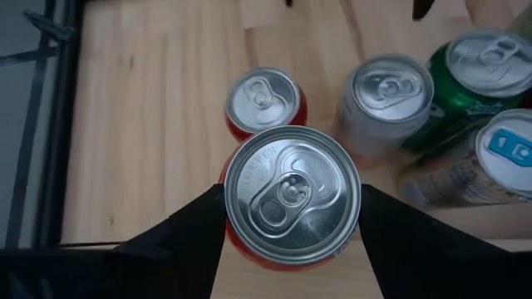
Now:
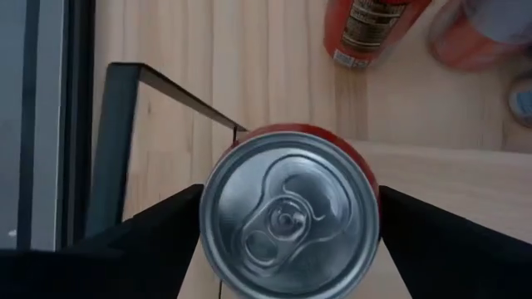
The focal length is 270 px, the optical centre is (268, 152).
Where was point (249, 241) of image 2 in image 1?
moved
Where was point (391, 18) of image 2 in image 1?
hidden
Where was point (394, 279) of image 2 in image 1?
out of view
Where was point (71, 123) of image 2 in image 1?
[42, 240]
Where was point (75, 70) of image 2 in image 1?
[50, 193]
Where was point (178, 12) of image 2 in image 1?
[138, 139]
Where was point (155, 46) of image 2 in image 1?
[118, 167]
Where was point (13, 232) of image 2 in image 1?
out of view
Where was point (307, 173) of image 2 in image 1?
moved
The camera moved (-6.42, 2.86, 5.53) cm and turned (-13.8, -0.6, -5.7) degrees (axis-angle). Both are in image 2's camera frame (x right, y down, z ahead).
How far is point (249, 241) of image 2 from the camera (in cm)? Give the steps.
Match in image 1: it moved, so can't triangulate
Depth by eye ≈ 8.7 cm
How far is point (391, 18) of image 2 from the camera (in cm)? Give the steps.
Match in image 1: hidden, so can't triangulate
Depth by eye ≈ 15.7 cm
